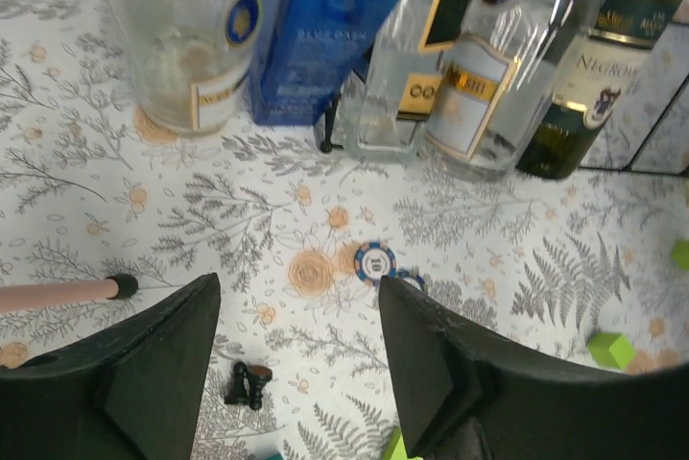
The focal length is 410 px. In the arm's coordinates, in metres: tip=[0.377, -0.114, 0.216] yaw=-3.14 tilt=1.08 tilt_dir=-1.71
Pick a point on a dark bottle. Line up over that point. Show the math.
Dark bottle: pixel (597, 80)
Spot straight below the gripper: (240, 302)
Error right in the picture ≈ 0.260 m
Error up in the picture ≈ 0.171 m
Picture right, in the arm's axes = (cos(yaw), sin(yaw)) = (cos(-3.14), sin(-3.14)) = (-1.000, -0.002)
Picture up, in the arm's axes = (-sin(yaw), cos(yaw)) = (0.002, -1.000)
Move = error right × picture right + error up × picture up = 0.260 × (-1.000, -0.002) + 0.171 × (0.002, -1.000) = (-0.260, -0.172) m
New position = tip + move = (0.377, -0.114) + (-0.260, -0.172) = (0.117, -0.286) m
Length of the move = √((-0.260)² + (-0.172)²) = 0.312 m
Already lined up (within 0.02 m)? 0.312 ≥ 0.02, so no
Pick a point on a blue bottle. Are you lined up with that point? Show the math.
Blue bottle: pixel (326, 28)
Spot straight below the gripper: (240, 302)
Error right in the picture ≈ 0.028 m
Error up in the picture ≈ 0.150 m
Picture right, in the arm's axes = (cos(yaw), sin(yaw)) = (cos(-3.14), sin(-3.14)) = (-1.000, -0.002)
Picture up, in the arm's axes = (-sin(yaw), cos(yaw)) = (0.002, -1.000)
Move = error right × picture right + error up × picture up = 0.028 × (-1.000, -0.002) + 0.150 × (0.002, -1.000) = (-0.028, -0.150) m
New position = tip + move = (0.377, -0.114) + (-0.028, -0.150) = (0.349, -0.264) m
Length of the move = √((-0.028)² + (-0.150)²) = 0.153 m
Lined up (within 0.02 m)? 0.153 ≥ 0.02, so no
